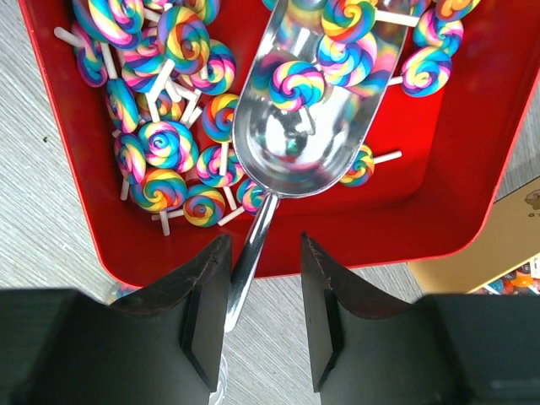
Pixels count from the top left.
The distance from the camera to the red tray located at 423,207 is 20.4 centimeters.
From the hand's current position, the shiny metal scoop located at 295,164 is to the right.
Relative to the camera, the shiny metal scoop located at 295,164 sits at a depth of 15.3 centimeters.
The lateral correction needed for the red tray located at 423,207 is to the right.
